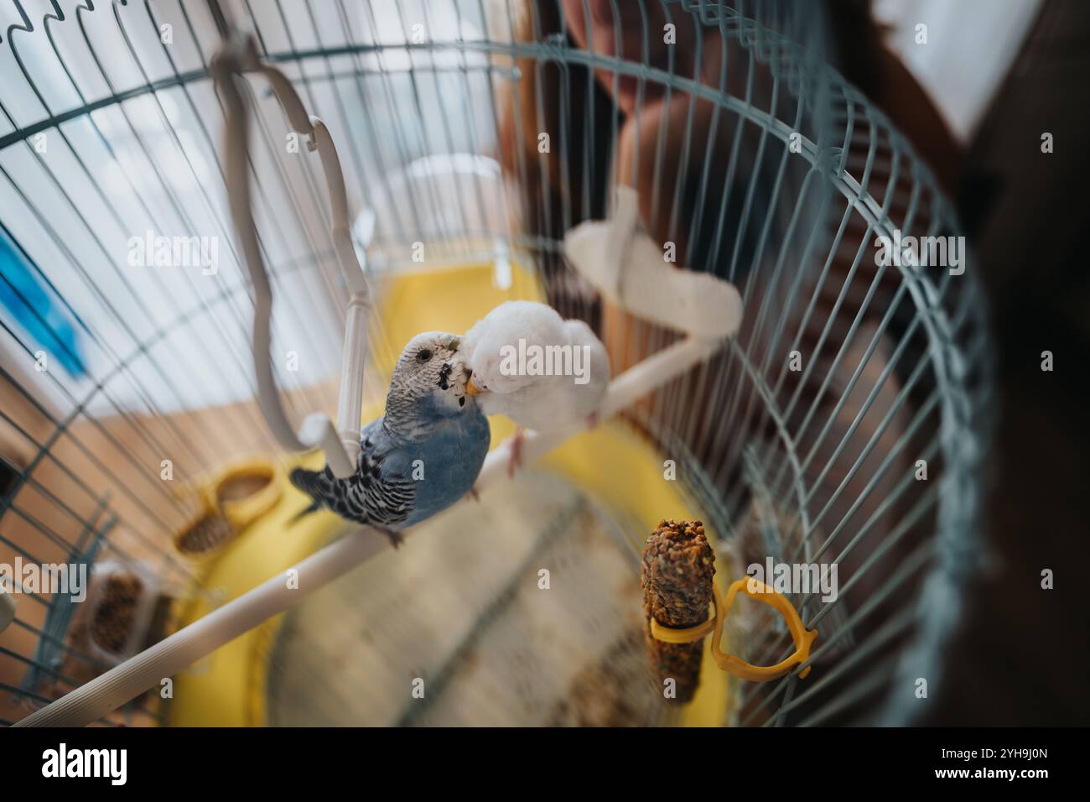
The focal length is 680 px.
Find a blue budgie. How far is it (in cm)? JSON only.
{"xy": [411, 445], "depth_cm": 33.5}
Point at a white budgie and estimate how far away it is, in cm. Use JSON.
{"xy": [535, 369], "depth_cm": 31.8}
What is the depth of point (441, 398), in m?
0.326
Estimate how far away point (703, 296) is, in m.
0.433
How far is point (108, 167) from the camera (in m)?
0.467
